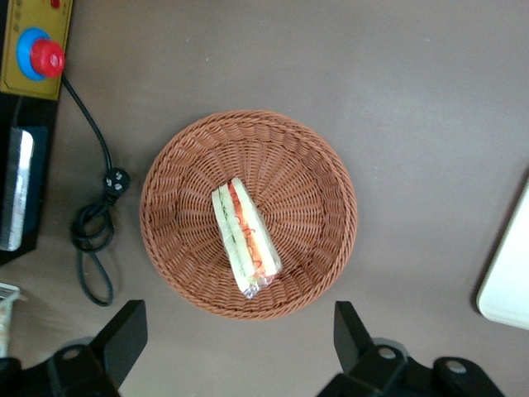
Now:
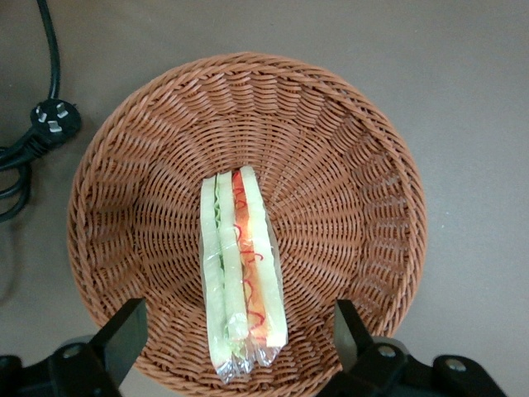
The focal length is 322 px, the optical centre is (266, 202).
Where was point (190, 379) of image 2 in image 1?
[237, 309]
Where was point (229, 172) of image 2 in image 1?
[225, 184]
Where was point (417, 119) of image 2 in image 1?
[338, 113]
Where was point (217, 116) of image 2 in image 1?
[209, 150]
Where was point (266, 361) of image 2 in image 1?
[267, 283]
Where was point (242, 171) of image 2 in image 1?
[233, 182]
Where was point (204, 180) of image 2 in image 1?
[212, 192]
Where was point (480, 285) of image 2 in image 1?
[412, 209]
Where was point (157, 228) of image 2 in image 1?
[193, 228]
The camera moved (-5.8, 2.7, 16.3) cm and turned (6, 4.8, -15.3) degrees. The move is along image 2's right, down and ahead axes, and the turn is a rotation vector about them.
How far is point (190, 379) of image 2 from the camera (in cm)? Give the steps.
Match in image 1: (237, 309)
Lens distortion: small
With the camera's turn undone = (237, 309) rotated by (-6, -4.8, 15.3) degrees = (175, 334)
Disparity in y = 334 − 379 = -45 px
Pixels from centre = 334 − 202 = 132 px
Depth = (focal length × move down − pixels from centre × move ahead) / disparity = (322 × 2.7 − 132 × 16.3) / (-45) = (869.4 − 2151.6) / (-45) = -1282.2 / (-45) = 28.5 cm
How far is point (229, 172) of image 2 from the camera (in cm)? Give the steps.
Match in image 1: (225, 184)
Lens distortion: small
With the camera's turn undone = (225, 184) rotated by (-6, -4.8, 15.3) degrees = (199, 203)
Disparity in y = 203 − 172 = 31 px
Pixels from centre = 203 − 202 = 1 px
Depth = (focal length × move down − pixels from centre × move ahead) / disparity = (322 × 2.7 − 1 × 16.3) / 31 = (869.4 − 16.3) / 31 = 853.1 / 31 = 27.5 cm
